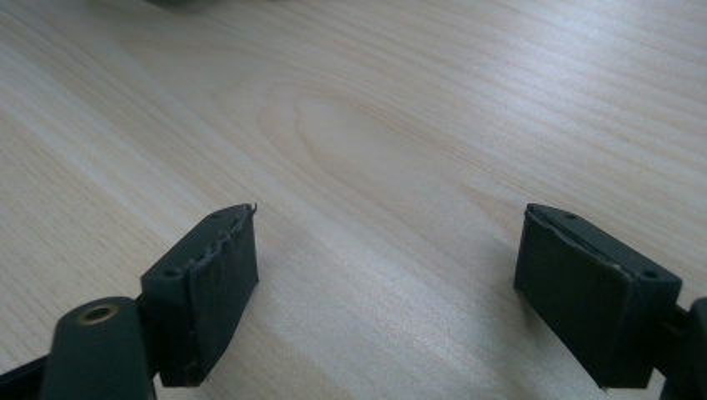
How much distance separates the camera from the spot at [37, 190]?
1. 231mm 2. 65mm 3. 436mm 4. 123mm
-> 4.
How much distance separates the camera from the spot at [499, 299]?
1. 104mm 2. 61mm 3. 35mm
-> 1.
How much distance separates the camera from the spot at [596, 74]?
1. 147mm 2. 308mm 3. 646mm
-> 1.
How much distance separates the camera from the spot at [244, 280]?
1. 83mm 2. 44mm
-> 1.
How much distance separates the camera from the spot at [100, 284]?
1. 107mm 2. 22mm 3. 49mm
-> 1.
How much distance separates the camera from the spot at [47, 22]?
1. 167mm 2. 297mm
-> 1.
